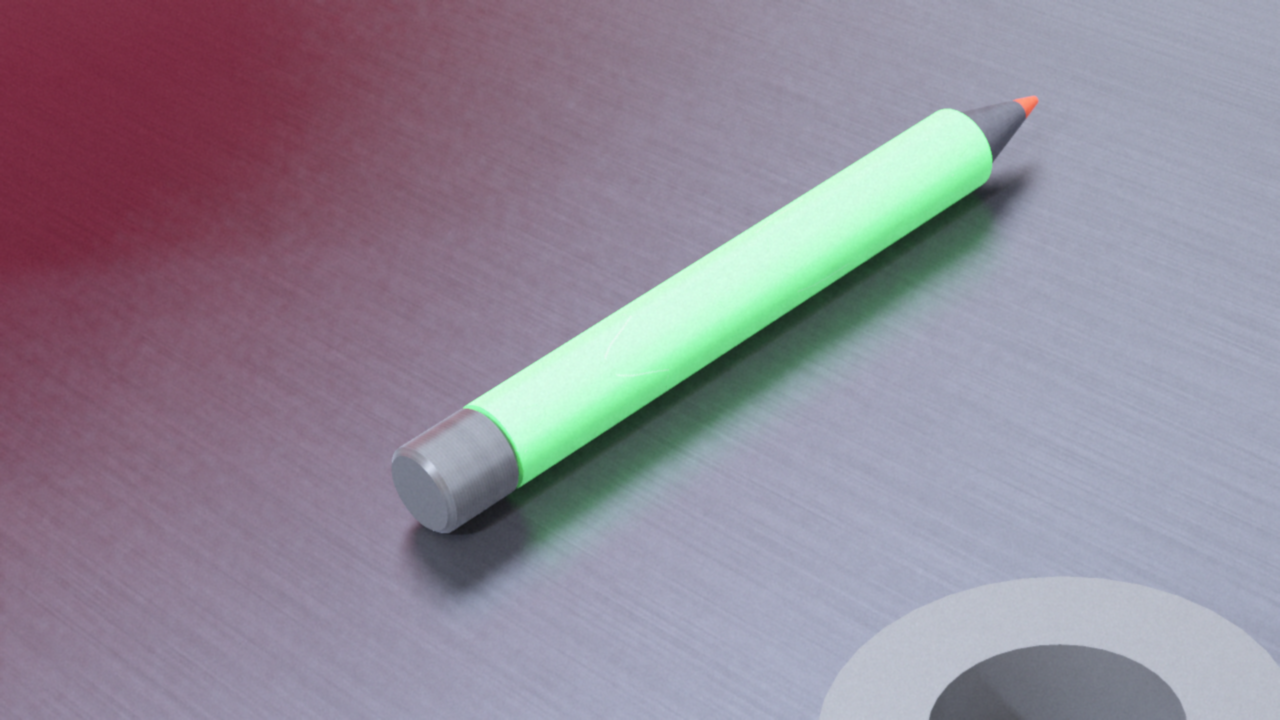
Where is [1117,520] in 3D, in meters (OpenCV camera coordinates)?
(0.070, 0.024, 0.404)

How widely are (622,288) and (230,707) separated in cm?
11.5

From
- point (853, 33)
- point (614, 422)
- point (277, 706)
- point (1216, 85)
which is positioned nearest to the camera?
point (277, 706)

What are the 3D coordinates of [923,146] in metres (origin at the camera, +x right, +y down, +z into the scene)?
(0.049, -0.037, 0.472)

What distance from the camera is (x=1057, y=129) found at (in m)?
0.50

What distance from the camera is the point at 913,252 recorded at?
47.2cm

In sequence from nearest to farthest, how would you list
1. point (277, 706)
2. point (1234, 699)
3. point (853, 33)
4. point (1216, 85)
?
point (1234, 699) → point (277, 706) → point (1216, 85) → point (853, 33)

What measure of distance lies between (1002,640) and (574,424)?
0.09 meters

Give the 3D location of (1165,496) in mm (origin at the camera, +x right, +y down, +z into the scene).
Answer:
(78, 20, 408)

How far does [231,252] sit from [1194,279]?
172 mm

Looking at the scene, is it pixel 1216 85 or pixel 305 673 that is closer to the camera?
pixel 305 673

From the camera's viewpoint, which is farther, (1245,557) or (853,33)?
(853,33)

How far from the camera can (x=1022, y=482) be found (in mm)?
415

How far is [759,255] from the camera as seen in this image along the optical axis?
1.477 feet

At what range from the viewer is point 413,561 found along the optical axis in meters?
0.42

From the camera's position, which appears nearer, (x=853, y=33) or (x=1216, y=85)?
(x=1216, y=85)

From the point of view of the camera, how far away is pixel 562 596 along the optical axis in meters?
0.41

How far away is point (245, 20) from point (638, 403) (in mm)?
183

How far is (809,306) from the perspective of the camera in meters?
0.46

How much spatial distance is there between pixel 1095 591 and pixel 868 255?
11.6 cm

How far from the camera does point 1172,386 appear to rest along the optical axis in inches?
16.94

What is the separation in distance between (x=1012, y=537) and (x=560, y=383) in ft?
0.24

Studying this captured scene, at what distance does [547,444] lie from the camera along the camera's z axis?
0.42 m
